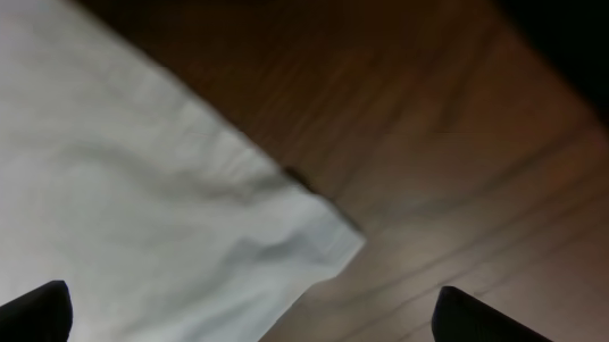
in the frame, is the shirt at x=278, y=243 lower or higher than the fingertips The shirt at x=278, y=243 is higher in the frame.
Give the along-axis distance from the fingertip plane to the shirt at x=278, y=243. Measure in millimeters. Roughly 102 millimeters ahead of the tips.
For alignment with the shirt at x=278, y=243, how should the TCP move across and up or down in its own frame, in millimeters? It's 14 millimeters to the right and 48 millimeters down in the gripper's frame.
